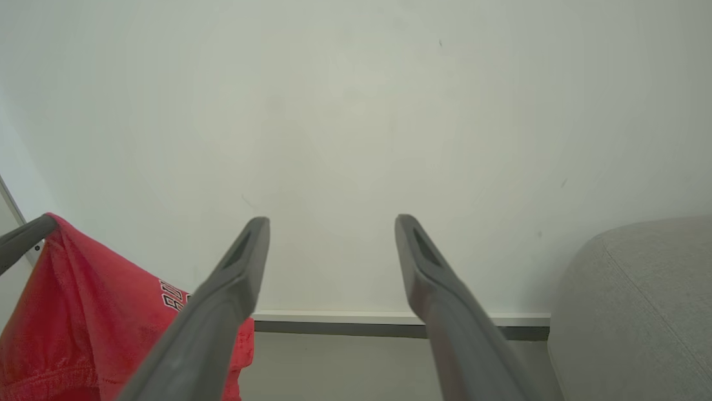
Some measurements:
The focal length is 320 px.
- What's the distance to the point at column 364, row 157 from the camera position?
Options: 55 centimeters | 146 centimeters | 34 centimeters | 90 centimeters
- 55 centimeters
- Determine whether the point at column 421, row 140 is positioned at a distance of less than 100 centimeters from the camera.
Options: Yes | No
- Yes
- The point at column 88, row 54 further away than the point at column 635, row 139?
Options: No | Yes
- Yes
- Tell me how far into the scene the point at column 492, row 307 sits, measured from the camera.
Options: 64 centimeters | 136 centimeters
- 64 centimeters
